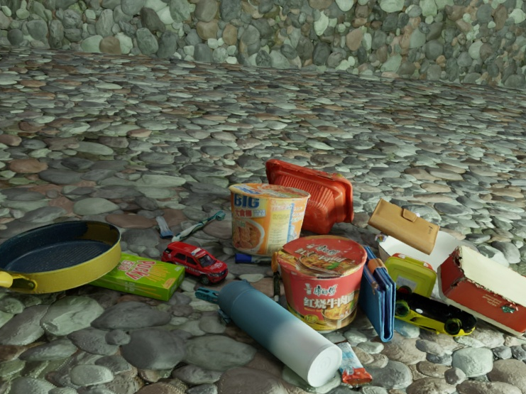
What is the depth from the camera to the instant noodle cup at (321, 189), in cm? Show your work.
Edges: (267, 182), (353, 204)
Physical size across the view ≈ 17.9 cm
Size in the image = sqrt((353 - 267)^2 + (204 - 182)^2) = 89 px
Focal length ≈ 650 px
Distance from the camera = focal length * physical size / size in the image = 650 * 17.9 / 89 = 130.7 cm
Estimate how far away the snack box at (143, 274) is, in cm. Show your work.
Edges: (91, 282), (169, 300)
Physical size across the view ≈ 13.0 cm
Size in the image = sqrt((169 - 91)^2 + (300 - 282)^2) = 80 px
Distance from the camera = focal length * physical size / size in the image = 650 * 13.0 / 80 = 105.6 cm
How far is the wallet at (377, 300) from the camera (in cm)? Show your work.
Edges: (364, 246), (387, 342)
Physical size across the view ≈ 15.6 cm
Size in the image = sqrt((387 - 364)^2 + (342 - 246)^2) = 99 px
Distance from the camera = focal length * physical size / size in the image = 650 * 15.6 / 99 = 102.4 cm
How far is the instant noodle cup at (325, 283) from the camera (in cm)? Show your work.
Edges: (319, 235), (319, 331)
Physical size across the view ≈ 14.9 cm
Size in the image = 331 - 235 = 96 px
Distance from the camera = focal length * physical size / size in the image = 650 * 14.9 / 96 = 100.9 cm
